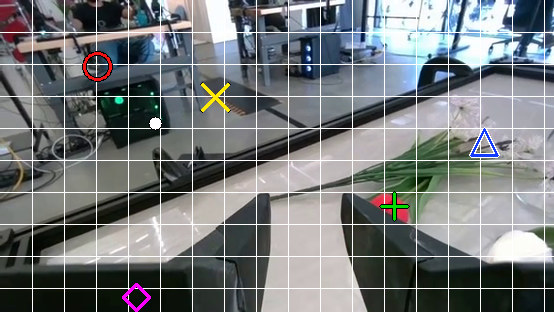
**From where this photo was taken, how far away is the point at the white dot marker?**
About 2.59 meters.

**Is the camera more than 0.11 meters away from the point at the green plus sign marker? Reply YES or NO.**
YES.

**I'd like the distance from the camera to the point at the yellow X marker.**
About 2.94 meters.

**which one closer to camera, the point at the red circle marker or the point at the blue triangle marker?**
The point at the blue triangle marker.

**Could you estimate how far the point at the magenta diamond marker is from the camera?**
About 0.04 meters.

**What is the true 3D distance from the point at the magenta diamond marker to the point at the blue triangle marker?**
About 0.36 meters.

